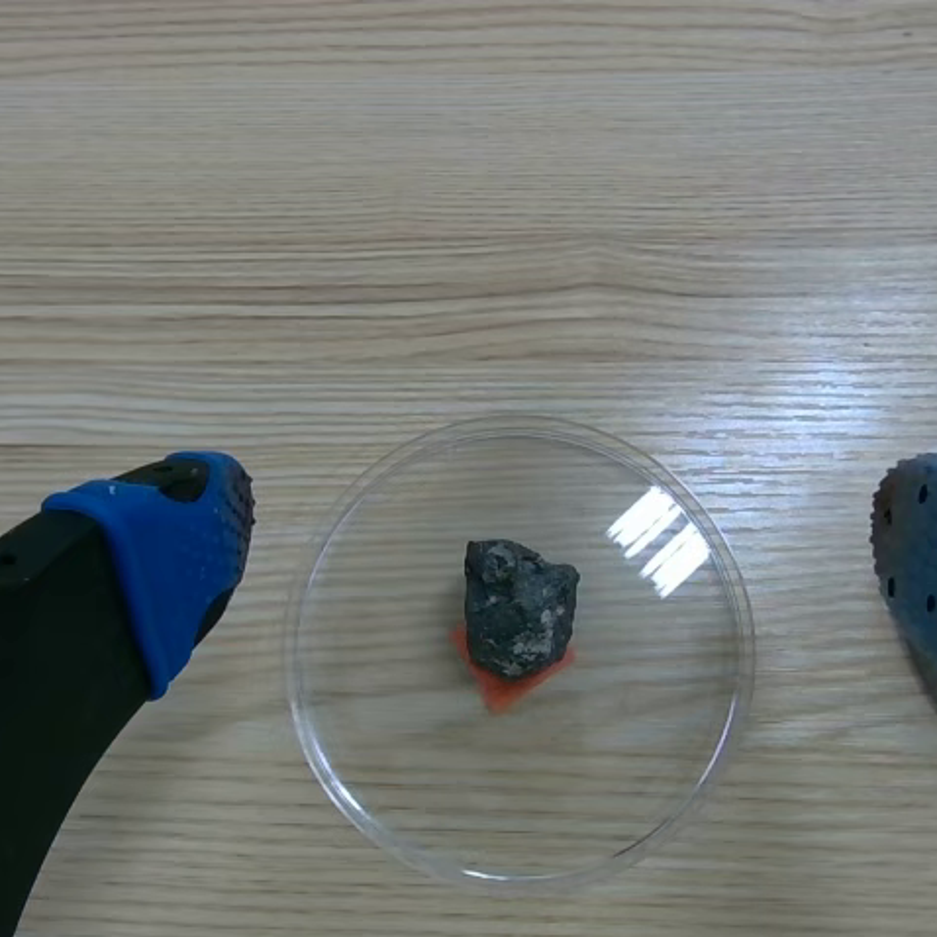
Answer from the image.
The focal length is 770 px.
Tell me how wide the small dark grey stone seen at [520, 596] is. A rough figure will do. Reply in plain English.
=> The small dark grey stone seen at [520, 596] has a width of 2 cm.
